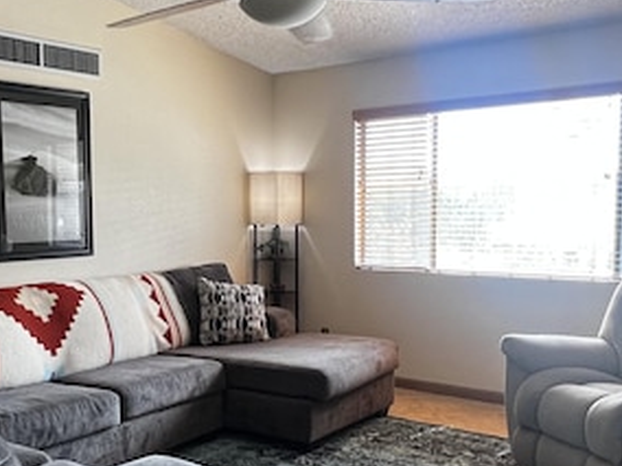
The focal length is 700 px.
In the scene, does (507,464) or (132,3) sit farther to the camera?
(132,3)

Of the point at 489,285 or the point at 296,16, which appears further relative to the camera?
the point at 489,285

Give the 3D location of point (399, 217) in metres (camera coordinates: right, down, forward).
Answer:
(0.61, -0.10, 5.00)

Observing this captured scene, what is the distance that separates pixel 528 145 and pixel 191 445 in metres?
2.74

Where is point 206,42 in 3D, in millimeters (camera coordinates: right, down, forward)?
(-740, -1317, 4943)

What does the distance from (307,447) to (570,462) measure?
4.09 ft

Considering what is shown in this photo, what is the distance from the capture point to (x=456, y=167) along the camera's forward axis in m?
4.78

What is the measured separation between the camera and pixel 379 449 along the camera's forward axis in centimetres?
358

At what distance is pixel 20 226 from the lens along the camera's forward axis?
3.73 m

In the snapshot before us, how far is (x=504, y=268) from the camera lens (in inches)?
181

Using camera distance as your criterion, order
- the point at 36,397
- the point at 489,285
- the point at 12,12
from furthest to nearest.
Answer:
the point at 489,285 > the point at 12,12 > the point at 36,397

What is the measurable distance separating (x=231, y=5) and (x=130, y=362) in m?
2.20

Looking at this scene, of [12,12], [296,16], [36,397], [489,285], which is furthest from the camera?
[489,285]

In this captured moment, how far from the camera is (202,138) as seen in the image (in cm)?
492

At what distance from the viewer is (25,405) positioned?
2.80 meters

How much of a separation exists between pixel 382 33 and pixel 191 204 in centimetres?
167

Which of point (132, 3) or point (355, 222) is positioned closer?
point (132, 3)

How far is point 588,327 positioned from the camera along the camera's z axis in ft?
14.1

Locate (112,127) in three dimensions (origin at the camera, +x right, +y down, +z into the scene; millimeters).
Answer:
(-1224, -637, 4258)

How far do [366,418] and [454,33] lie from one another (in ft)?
7.87

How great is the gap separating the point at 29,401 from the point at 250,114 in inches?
120

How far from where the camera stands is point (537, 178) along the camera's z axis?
4481 mm

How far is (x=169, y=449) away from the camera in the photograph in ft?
11.4
